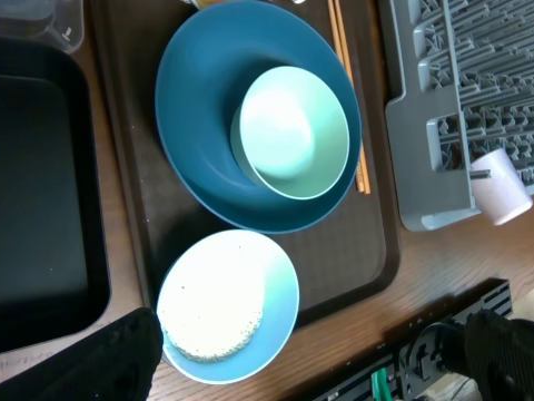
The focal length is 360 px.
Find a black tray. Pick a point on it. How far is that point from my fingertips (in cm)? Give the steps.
Where the fingertips would meet: at (310, 328), depth ≈ 9.5 cm
Black tray: at (10, 201), depth ≈ 24.0 cm
Ahead = object depth - fingertip depth = 24.0 - 9.5 = 14.5 cm
Right of the fingertips ≈ -20.3 cm
Down from the fingertips ≈ -3.3 cm
Distance = sqrt(ahead^2 + right^2 + down^2) = sqrt(14.5^2 + (-20.3)^2 + (-3.3)^2) = 25.2 cm
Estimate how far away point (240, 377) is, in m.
0.288
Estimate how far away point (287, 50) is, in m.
0.354
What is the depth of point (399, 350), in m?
0.431
